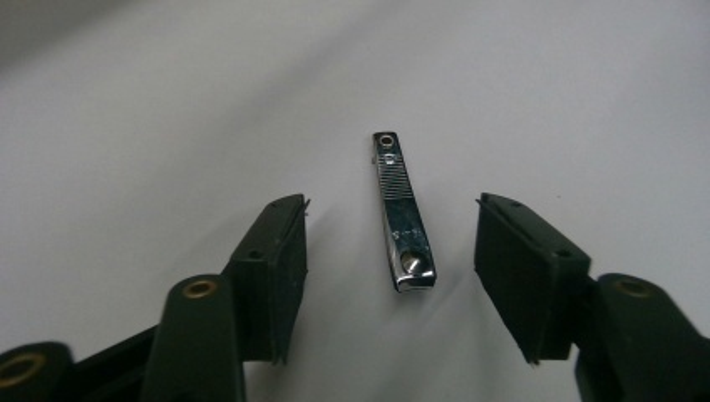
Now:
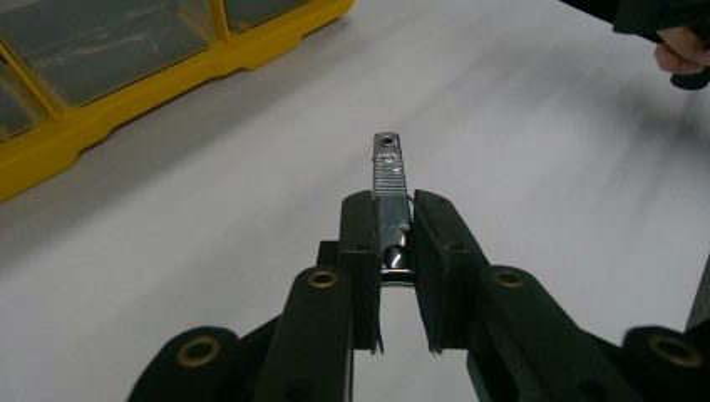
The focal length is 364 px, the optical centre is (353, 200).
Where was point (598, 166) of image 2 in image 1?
out of view
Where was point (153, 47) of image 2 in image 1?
out of view
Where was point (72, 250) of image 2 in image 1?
out of view
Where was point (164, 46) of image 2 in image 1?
out of view
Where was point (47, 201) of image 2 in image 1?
out of view
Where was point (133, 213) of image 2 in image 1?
out of view
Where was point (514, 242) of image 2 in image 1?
[601, 172]
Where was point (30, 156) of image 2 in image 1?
out of view
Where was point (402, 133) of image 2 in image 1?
[404, 4]
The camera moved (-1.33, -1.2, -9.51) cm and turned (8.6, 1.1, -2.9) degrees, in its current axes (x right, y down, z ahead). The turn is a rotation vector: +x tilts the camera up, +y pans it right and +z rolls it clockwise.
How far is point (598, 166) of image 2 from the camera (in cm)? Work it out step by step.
In image 1: out of view, so can't triangulate
Depth ≈ 27.5 cm
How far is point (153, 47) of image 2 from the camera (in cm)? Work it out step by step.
In image 1: out of view, so can't triangulate
Depth ≈ 23.2 cm
